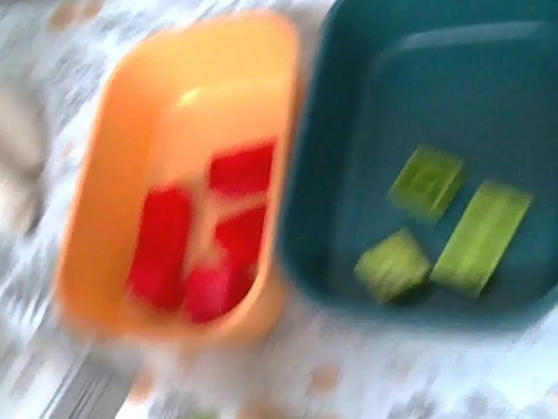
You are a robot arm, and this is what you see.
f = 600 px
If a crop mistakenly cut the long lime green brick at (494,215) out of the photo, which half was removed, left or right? right
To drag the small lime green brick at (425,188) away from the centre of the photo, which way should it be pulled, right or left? right
